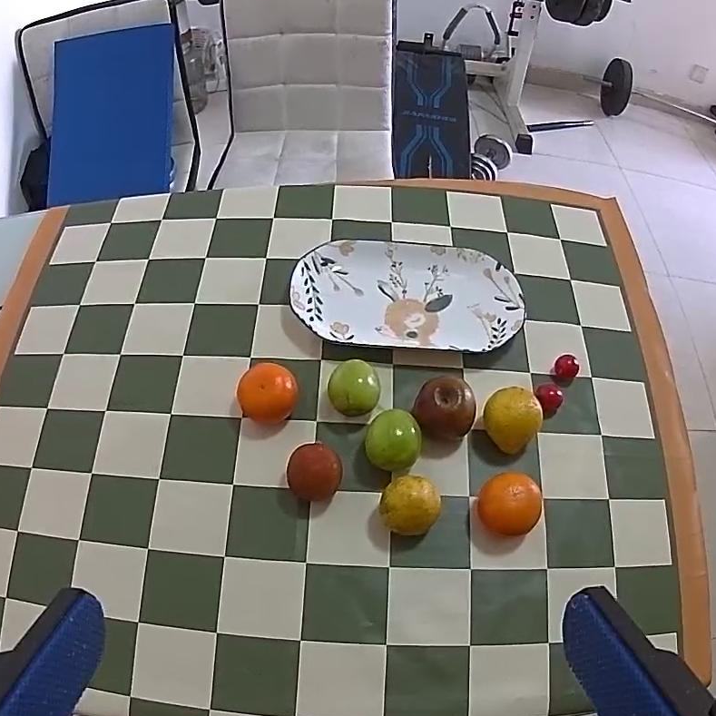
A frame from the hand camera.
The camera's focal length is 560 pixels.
**Which would be harder to squeeze onto a nearly full shelf, the plate at column 356, row 292 or the small yellow fruit at column 512, row 411?**
The plate.

**Should a rope on the small yellow fruit at column 512, row 411 be pulled rightwards to centre it in the frame?**
No.

**Which way should the wrist camera pan, right or left, to push the small orange at column 507, row 505 out of the image soonest?**
Left.

**Which border of the frame, right or left, lies furthest from the small yellow fruit at column 512, row 411?**
Left.

